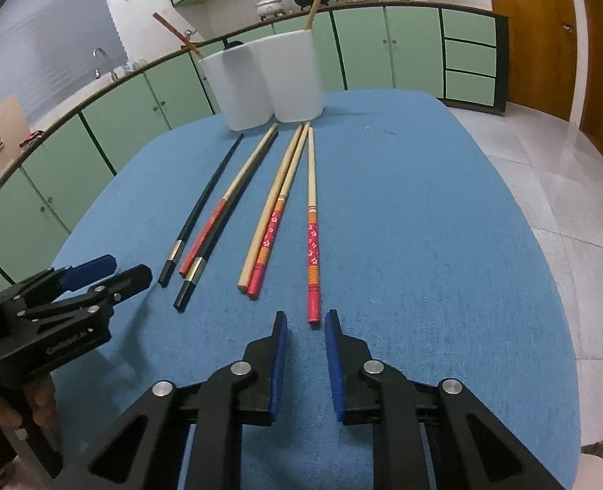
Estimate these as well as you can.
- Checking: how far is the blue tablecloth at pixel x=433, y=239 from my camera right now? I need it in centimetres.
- 14.8 cm
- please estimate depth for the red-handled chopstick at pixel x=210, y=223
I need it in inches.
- 7.9 in
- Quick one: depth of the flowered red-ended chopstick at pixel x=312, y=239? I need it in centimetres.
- 16.5 cm
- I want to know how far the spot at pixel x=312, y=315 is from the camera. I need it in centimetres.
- 12.8 cm
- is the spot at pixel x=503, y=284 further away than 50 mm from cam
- yes
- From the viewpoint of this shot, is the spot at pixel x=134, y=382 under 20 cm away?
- yes
